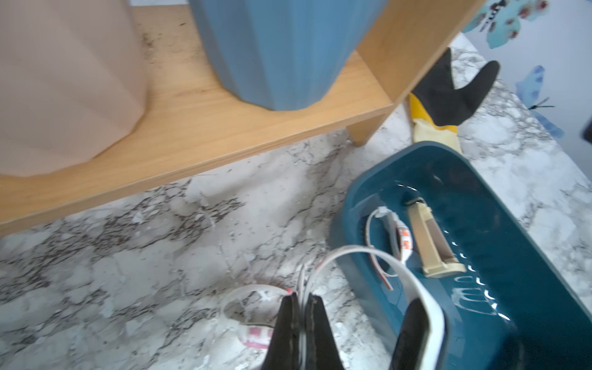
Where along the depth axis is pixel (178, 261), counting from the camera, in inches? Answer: 7.0 inches
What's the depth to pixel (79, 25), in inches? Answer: 3.0 inches
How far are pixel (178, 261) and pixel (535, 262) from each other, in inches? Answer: 12.6 inches
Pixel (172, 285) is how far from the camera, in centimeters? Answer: 17.1 centimeters
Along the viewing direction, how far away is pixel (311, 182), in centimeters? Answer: 23.4 centimeters
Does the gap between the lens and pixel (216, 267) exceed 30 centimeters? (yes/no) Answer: no
